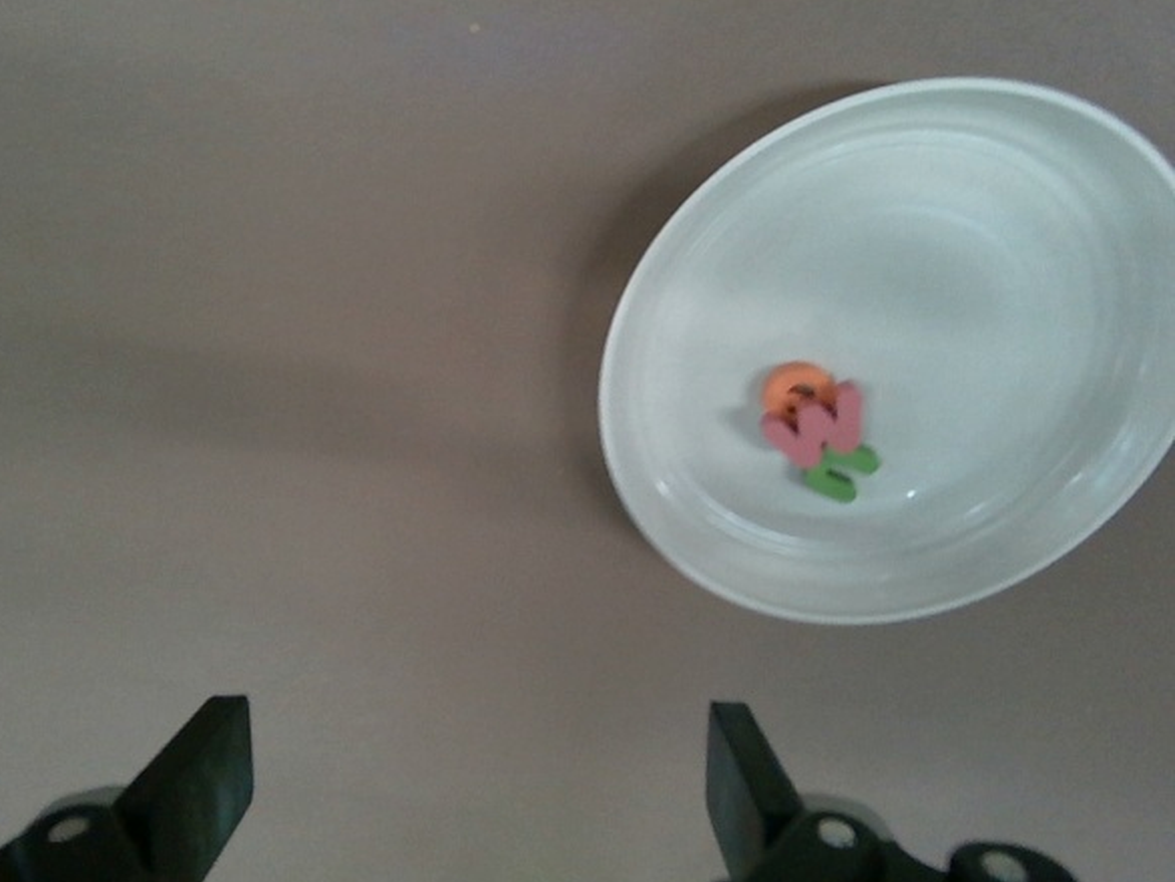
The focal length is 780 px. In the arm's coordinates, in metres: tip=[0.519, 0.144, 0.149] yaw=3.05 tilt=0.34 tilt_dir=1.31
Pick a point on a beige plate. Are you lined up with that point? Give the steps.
Beige plate: pixel (934, 191)
Where the gripper would land: (527, 415)
Gap right in the picture ≈ 0.134 m
Gap up in the picture ≈ 0.085 m
Picture right, in the arm's axes = (cos(yaw), sin(yaw)) = (cos(3.05), sin(3.05)) = (-0.996, 0.091)
Picture up, in the arm's axes = (-sin(yaw), cos(yaw)) = (-0.091, -0.996)
Move = gap right × picture right + gap up × picture up = 0.134 × (-0.996, 0.091) + 0.085 × (-0.091, -0.996) = (-0.141, -0.072) m
Target = tip + move = (0.519, 0.144) + (-0.141, -0.072) = (0.378, 0.072) m
Length of the move = √((-0.141)² + (-0.072)²) = 0.158 m
Lined up (within 0.02 m)? 0.158 ≥ 0.02, so no
